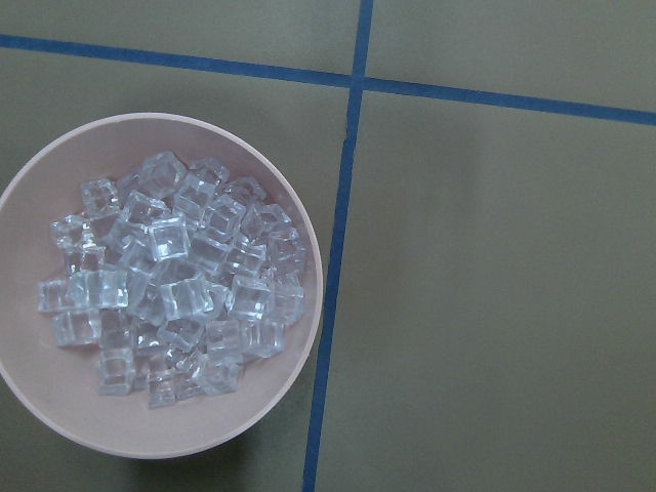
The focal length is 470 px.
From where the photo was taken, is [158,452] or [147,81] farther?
[147,81]

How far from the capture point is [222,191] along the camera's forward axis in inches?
12.62

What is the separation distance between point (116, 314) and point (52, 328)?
0.044 metres

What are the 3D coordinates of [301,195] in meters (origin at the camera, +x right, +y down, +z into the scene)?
(-0.022, -0.039, 0.372)

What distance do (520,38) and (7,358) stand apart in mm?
422

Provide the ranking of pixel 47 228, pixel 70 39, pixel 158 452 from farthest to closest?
1. pixel 70 39
2. pixel 47 228
3. pixel 158 452

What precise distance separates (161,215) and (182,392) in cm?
12.2

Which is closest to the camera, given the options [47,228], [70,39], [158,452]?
[158,452]

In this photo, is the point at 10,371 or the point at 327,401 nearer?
the point at 10,371

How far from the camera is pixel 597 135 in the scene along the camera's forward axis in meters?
0.374

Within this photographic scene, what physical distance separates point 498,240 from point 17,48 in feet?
1.337

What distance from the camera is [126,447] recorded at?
0.279m

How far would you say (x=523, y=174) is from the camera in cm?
37.4

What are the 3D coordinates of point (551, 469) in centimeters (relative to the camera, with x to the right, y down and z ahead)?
(17.7, 17.9, 37.5)

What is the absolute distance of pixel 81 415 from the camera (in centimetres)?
29.5

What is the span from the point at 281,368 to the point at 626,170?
308 mm

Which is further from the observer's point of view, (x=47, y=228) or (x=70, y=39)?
(x=70, y=39)

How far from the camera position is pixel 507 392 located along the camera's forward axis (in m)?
0.375

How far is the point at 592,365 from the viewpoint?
1.232 feet

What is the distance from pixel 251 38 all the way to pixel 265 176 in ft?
0.469

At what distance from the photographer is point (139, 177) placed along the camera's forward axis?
32.5 cm

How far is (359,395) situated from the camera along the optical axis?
37.3cm

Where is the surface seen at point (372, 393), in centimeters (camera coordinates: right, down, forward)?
(3.4, 11.7, 37.3)
